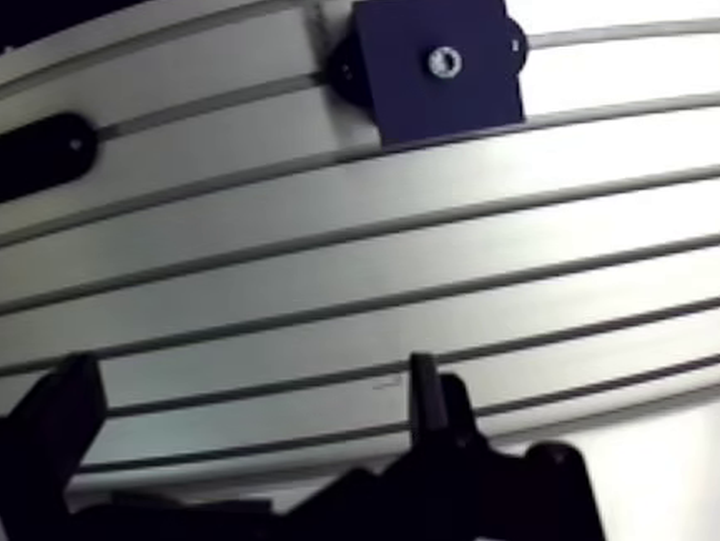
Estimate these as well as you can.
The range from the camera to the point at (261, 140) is 38.3 centimeters.
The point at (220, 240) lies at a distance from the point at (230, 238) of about 0.7 centimeters.
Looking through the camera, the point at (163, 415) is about 45.5 centimeters away.
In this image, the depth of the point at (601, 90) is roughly 36.9 centimeters.
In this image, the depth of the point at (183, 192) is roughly 40.1 centimeters.
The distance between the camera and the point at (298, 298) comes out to 42.0 centimeters.
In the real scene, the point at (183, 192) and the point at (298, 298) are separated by 10.3 centimeters, point to point.
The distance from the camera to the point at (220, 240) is 40.6 centimeters.
